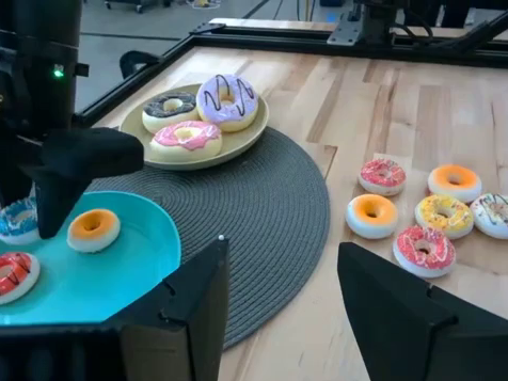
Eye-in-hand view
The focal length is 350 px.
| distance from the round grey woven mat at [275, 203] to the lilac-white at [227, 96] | 7 inches |
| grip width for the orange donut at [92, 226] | 2 inches |
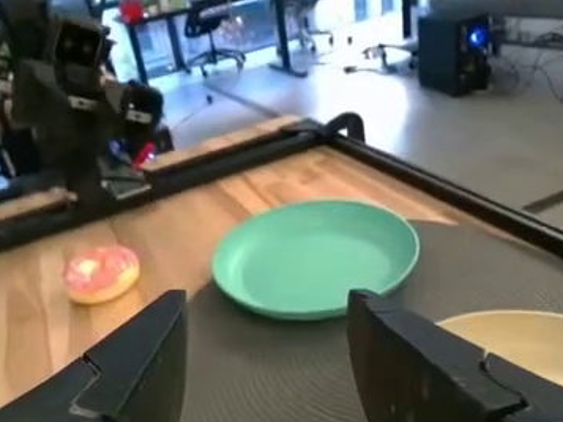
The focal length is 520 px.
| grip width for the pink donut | 3 inches |
